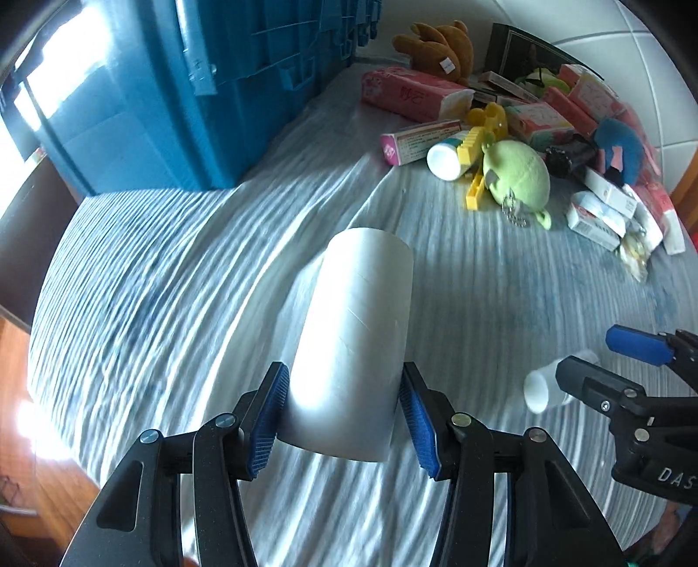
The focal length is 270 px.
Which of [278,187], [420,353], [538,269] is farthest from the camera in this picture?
[278,187]

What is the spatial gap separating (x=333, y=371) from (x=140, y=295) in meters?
0.160

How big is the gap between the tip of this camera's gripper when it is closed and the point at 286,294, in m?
0.054

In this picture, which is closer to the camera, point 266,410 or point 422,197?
point 266,410

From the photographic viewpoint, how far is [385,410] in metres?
0.087

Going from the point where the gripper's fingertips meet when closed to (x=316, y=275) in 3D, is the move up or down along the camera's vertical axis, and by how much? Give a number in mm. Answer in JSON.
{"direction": "up", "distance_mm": 48}

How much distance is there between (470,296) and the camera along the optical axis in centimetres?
15.2

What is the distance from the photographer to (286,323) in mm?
145

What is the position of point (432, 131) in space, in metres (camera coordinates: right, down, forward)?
(0.078, -0.148, 0.198)

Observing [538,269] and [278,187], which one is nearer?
[538,269]

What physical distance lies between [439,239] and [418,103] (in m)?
0.183

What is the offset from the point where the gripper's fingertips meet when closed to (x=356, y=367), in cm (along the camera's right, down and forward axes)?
(0.4, -1.1, -4.2)

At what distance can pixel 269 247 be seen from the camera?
0.555ft

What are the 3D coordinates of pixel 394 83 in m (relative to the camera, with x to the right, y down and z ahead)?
(0.056, -0.242, 0.230)

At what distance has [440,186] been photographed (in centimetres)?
19.9

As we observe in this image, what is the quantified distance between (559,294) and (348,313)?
16.4cm

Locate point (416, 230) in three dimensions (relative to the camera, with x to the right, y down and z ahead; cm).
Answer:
(4.9, -4.6, 17.5)

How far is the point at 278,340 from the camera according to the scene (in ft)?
0.459

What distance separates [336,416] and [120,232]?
25.8 centimetres

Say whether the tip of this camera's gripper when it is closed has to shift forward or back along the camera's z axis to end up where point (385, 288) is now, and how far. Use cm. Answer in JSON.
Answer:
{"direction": "back", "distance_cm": 2.2}

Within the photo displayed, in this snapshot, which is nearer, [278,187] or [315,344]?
[315,344]

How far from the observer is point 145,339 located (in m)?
0.140

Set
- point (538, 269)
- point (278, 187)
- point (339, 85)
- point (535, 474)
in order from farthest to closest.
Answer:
point (339, 85) → point (278, 187) → point (538, 269) → point (535, 474)

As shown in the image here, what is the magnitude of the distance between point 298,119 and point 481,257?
24.8cm

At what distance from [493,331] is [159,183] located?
0.304 metres

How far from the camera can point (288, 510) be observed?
0.099 m

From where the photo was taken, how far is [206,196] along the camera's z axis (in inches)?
7.79
